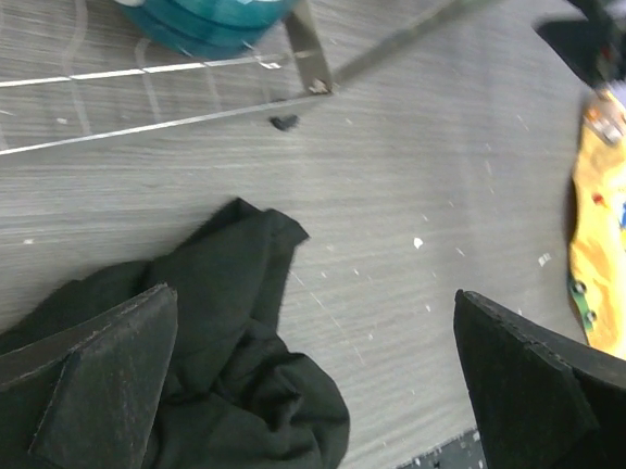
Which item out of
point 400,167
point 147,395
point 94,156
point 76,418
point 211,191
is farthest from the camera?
point 400,167

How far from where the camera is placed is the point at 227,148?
1.097 feet

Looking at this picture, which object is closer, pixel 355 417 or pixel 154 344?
pixel 154 344

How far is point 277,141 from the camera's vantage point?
0.360 metres

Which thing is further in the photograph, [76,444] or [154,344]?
[154,344]

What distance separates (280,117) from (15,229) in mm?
189

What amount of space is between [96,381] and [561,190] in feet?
2.146

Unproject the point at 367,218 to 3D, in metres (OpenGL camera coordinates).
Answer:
(0.048, 0.014, -0.407)

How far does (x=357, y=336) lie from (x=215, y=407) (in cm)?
17.8

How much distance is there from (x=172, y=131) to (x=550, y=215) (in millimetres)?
493

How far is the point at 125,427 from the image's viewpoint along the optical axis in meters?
0.110

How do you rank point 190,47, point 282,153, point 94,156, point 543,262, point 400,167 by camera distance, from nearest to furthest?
point 190,47 → point 94,156 → point 282,153 → point 400,167 → point 543,262

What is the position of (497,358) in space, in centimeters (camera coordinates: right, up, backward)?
(4.3, -2.9, -10.9)

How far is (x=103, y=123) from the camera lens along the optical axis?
287 millimetres

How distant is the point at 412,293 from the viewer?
432 mm

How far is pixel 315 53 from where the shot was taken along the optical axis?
0.304 m

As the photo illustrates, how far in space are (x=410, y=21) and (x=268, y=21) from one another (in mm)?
258

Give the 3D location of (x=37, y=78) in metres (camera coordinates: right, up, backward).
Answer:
(-0.157, 0.089, -0.268)

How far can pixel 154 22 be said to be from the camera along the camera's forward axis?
0.802 ft

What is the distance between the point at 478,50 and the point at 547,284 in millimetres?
296

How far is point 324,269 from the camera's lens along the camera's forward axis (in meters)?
0.375

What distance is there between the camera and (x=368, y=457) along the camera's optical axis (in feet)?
1.260

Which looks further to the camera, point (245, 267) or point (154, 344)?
point (245, 267)
